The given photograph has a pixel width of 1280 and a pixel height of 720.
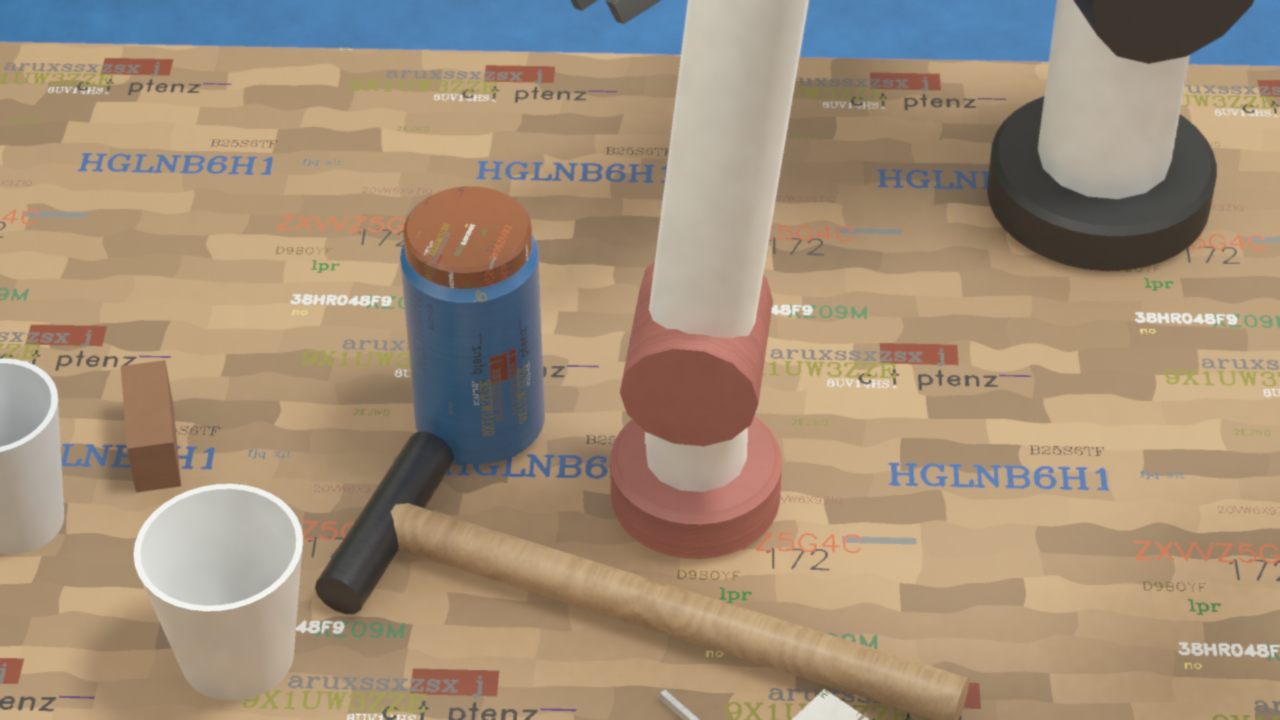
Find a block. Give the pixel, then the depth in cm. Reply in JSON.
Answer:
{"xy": [150, 426], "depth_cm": 144.8}

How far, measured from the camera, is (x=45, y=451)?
1386 mm

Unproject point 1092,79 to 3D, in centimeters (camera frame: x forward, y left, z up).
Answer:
(151.7, -25.1, 15.6)

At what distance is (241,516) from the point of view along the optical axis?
135.8cm

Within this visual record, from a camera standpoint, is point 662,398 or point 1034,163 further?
point 1034,163

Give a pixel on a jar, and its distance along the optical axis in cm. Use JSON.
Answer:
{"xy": [474, 322], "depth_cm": 139.1}

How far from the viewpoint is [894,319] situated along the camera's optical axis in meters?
1.552

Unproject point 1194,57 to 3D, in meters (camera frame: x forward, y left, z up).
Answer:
(3.045, -0.617, 0.337)

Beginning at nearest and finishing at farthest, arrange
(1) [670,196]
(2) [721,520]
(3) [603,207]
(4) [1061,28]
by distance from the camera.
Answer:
(1) [670,196], (2) [721,520], (4) [1061,28], (3) [603,207]

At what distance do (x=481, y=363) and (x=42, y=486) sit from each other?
0.233m

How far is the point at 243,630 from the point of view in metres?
1.313

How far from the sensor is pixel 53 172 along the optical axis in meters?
1.645

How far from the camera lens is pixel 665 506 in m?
1.405

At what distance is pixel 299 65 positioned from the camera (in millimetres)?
1716

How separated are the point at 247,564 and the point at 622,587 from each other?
189 millimetres

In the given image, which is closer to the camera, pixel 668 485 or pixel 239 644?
pixel 239 644

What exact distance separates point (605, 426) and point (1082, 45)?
1.102 ft

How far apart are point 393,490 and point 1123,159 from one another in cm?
45.8

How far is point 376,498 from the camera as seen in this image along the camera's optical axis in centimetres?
142.4
